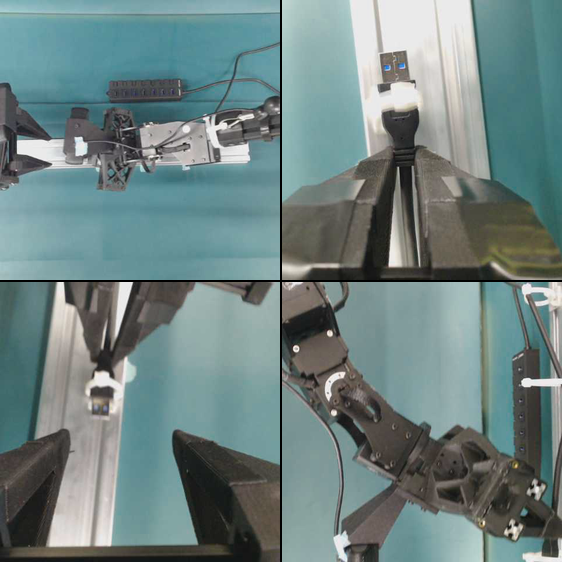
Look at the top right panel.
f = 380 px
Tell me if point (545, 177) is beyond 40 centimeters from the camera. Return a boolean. False
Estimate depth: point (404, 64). 16.0 centimeters
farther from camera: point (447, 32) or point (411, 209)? Point (447, 32)
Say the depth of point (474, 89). 19.2 centimeters
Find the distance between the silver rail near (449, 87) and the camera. 19.1 centimeters
